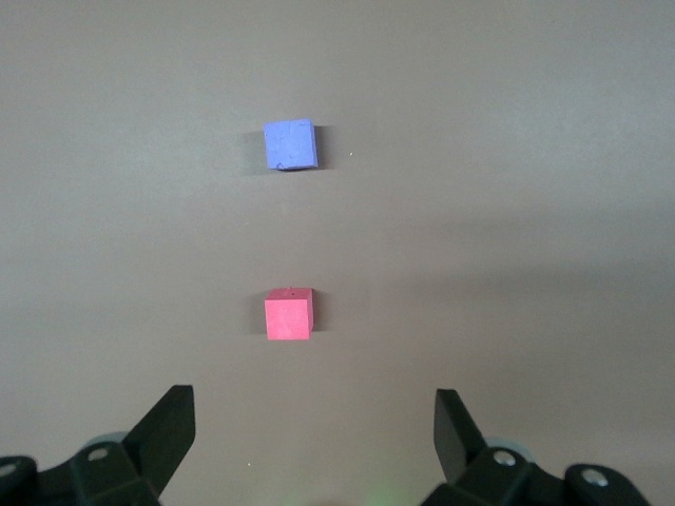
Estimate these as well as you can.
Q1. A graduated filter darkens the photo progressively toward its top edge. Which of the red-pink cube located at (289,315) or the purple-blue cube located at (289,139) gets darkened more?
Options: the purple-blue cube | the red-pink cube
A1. the purple-blue cube

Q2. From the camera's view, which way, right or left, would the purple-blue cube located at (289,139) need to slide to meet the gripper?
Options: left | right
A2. right

